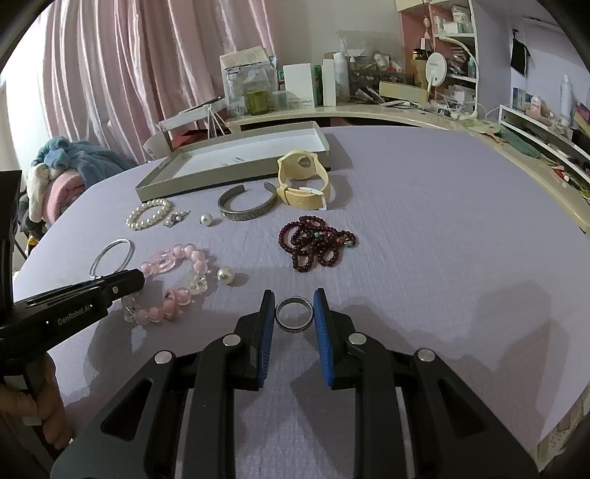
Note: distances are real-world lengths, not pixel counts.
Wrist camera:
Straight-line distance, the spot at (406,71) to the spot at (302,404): 1298 mm.
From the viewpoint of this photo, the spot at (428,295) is 133 mm away.
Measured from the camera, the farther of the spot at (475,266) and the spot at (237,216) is the spot at (237,216).
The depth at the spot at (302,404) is 96 mm.
